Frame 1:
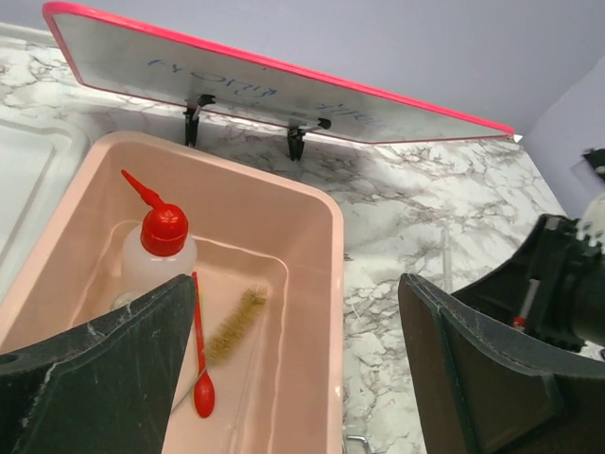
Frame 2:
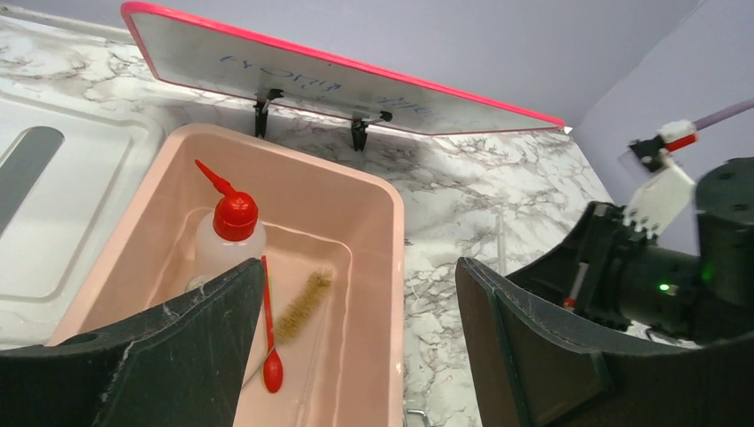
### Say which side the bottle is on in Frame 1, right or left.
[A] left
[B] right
[A]

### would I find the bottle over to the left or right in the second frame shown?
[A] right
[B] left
[B]

